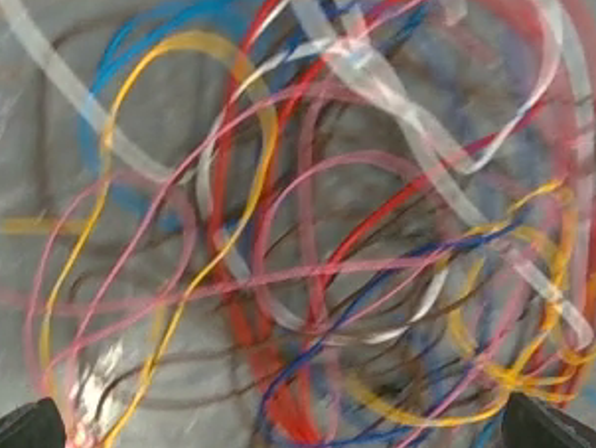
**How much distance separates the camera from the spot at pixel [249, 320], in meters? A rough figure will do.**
0.28

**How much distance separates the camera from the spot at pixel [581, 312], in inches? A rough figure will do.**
14

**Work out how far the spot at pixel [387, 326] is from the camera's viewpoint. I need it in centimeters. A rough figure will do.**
31

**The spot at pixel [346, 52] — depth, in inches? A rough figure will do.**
11

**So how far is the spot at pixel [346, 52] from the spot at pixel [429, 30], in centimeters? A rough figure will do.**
4

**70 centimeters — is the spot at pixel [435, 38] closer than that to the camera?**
yes

